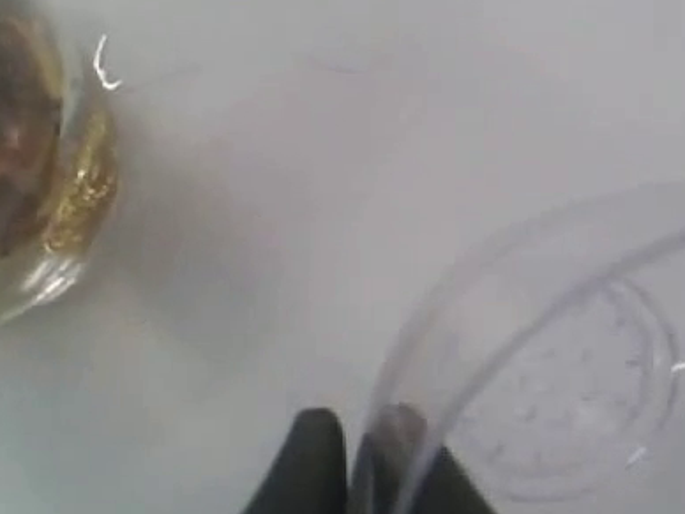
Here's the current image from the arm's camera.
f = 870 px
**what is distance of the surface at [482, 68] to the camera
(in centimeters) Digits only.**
21.4

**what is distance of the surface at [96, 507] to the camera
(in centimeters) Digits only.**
19.9

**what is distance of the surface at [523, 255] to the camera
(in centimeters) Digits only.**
20.1

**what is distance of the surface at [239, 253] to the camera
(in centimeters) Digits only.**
20.8

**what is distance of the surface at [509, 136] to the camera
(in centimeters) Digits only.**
21.0

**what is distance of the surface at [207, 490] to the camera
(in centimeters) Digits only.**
19.8

